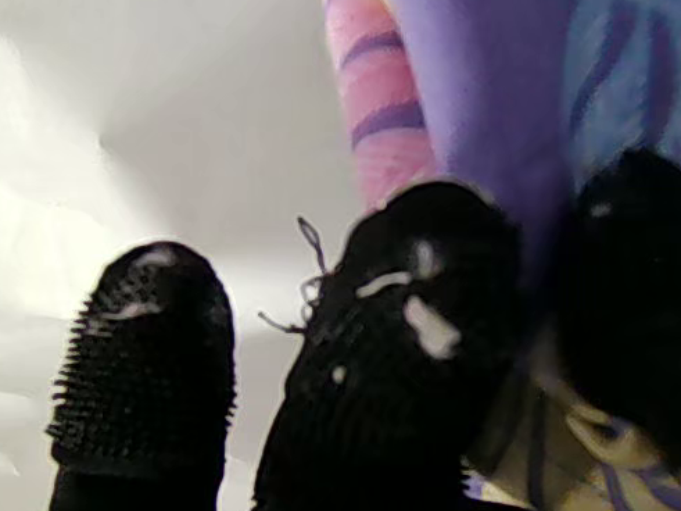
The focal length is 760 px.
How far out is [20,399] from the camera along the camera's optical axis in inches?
24.80

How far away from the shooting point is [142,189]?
58.7 cm

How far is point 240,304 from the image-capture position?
680mm

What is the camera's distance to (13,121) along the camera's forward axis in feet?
1.723

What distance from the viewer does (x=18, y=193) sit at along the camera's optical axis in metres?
0.551

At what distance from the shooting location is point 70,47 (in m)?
0.523

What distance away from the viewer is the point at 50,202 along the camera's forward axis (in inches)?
22.14

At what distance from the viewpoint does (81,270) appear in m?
0.604

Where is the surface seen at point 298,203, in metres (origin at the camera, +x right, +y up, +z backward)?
(-0.034, 0.044, -0.682)

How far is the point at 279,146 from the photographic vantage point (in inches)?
25.80
